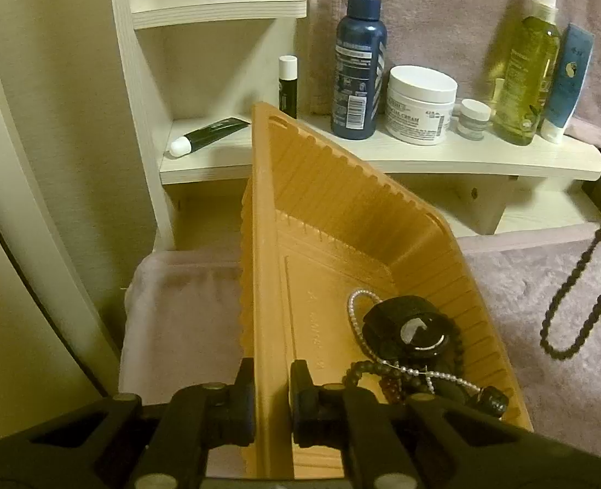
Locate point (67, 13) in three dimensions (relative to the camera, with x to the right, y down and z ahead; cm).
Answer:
(-20.5, -21.6, 28.6)

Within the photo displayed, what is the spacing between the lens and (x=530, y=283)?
0.37 m

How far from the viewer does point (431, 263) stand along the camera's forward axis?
356 millimetres

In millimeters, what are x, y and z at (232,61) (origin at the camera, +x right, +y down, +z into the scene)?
(-60, -172, 352)

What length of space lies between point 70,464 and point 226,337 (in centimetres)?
26.1

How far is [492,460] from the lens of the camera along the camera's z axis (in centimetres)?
6.2

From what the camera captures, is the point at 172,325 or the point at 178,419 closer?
the point at 178,419

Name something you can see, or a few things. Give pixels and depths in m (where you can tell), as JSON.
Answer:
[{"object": "green oil bottle", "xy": [528, 64], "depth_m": 0.328}, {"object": "white cream jar", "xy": [421, 104], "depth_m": 0.332}, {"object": "mauve towel", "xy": [560, 305], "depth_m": 0.354}, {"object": "dark blue bottle", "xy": [357, 58], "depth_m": 0.307}, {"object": "orange plastic tray", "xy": [341, 206], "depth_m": 0.340}, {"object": "pearl strand", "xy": [360, 305]}]

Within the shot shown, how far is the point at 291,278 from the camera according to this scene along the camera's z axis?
282 millimetres

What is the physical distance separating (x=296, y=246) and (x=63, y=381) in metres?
0.43

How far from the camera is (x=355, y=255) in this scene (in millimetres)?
360

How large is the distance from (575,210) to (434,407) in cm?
54.8

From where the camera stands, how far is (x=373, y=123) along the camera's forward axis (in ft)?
1.16

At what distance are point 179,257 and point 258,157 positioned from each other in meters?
0.18

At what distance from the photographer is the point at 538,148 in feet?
1.27

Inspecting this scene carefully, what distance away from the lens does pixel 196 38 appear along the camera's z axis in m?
0.33

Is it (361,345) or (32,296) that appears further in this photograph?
(32,296)

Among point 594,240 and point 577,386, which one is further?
point 594,240
